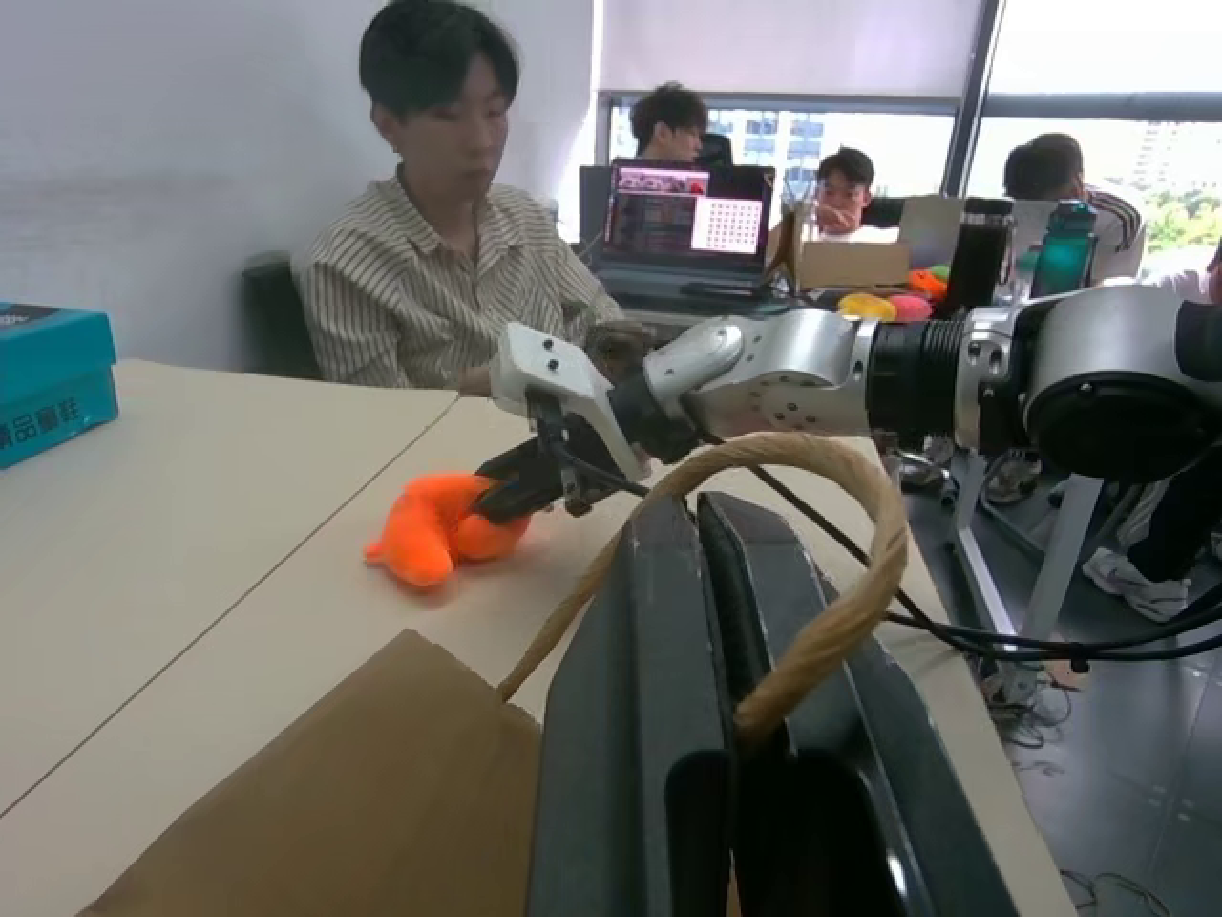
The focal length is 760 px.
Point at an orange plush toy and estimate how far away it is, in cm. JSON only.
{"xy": [430, 533], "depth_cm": 46.7}
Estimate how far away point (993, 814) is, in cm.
31.8
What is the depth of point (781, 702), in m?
0.06
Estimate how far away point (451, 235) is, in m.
1.01
